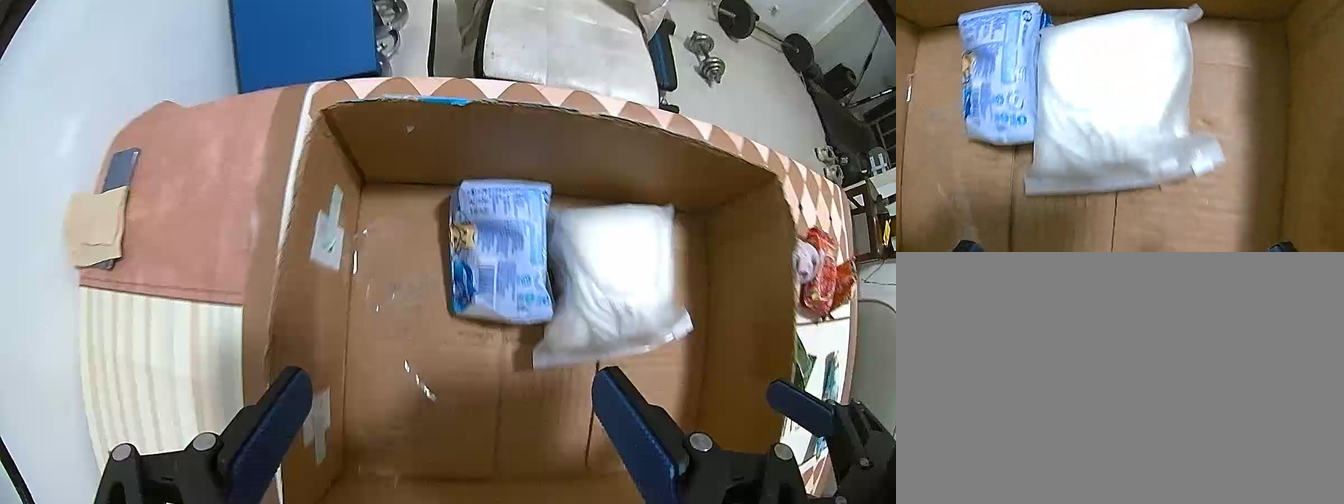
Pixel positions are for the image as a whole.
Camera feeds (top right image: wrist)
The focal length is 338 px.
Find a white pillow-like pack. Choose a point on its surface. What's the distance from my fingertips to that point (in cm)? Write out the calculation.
Where the fingertips would meet: at (1125, 237), depth ≈ 12.9 cm
White pillow-like pack: at (1117, 99), depth ≈ 18.2 cm
Ahead = object depth - fingertip depth = 18.2 - 12.9 = 5.3 cm
Right of the fingertips ≈ -0.4 cm
Down from the fingertips ≈ -6.1 cm
Straight-line distance = √(ahead² + right² + down²) = √(5.3² + (-0.4)² + (-6.1)²) = 8.1 cm
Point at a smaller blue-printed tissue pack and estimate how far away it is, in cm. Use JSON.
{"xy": [998, 73], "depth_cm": 20.7}
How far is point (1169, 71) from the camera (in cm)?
18.1
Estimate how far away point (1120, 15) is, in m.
0.19
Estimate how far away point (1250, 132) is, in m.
0.22
